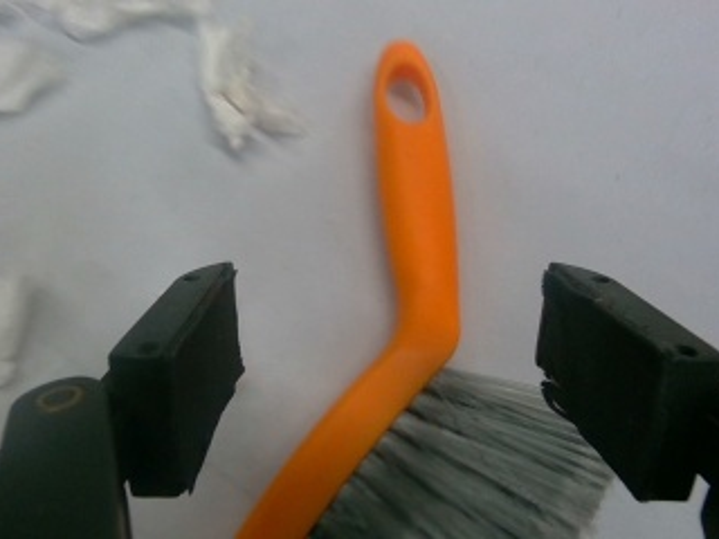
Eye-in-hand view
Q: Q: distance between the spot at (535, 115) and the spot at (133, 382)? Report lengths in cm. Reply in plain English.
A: About 16.0 centimeters.
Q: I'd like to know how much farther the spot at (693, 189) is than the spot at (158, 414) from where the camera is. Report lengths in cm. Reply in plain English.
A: The spot at (693, 189) is 10.2 centimeters farther back.
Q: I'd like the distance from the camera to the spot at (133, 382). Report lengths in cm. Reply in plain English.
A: Looks like 6.6 centimeters.
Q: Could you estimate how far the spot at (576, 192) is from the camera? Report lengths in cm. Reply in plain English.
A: Around 16.8 centimeters.
